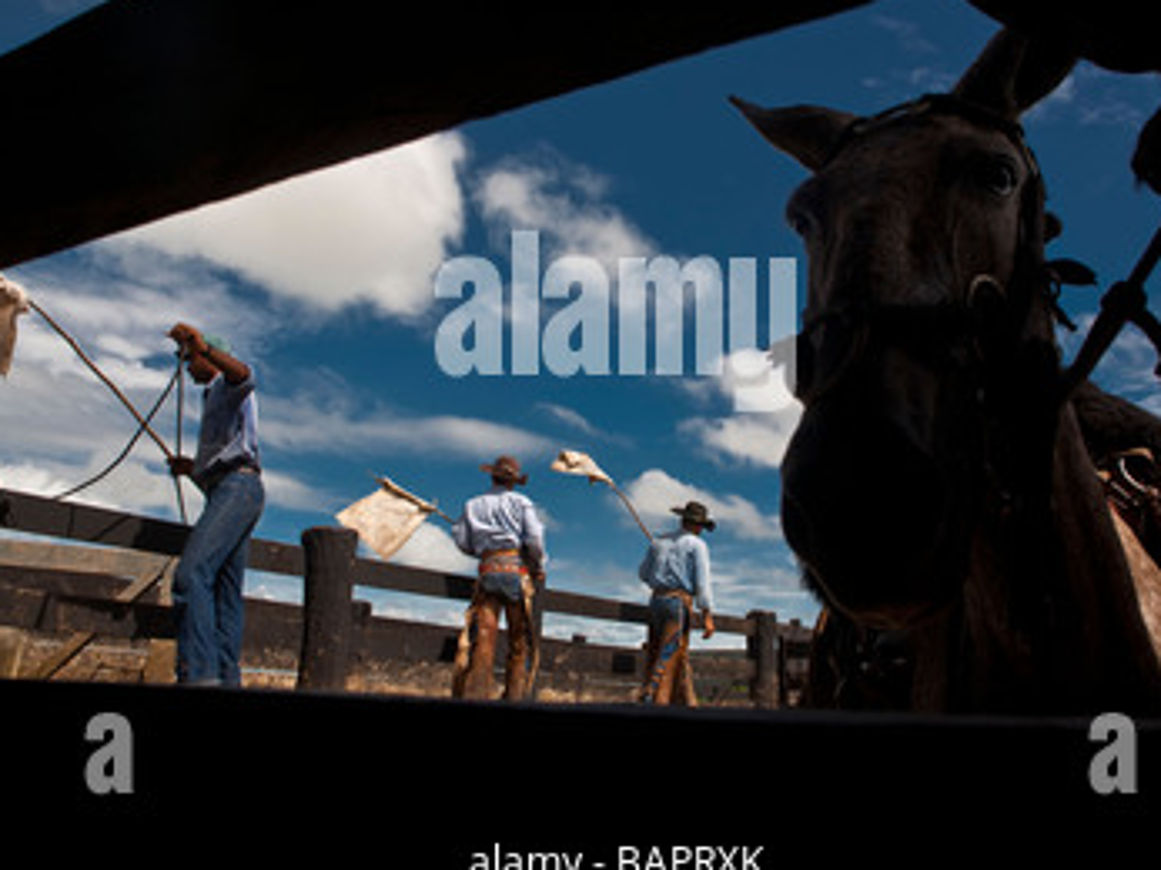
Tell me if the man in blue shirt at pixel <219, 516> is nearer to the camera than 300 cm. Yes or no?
no
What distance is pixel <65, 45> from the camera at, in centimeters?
112.3 cm
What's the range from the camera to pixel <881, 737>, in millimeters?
585 mm
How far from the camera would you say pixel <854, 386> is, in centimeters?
153.8 cm
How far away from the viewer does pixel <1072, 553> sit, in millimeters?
1683 mm
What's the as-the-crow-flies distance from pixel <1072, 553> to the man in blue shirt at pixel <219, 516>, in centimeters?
336.0 cm
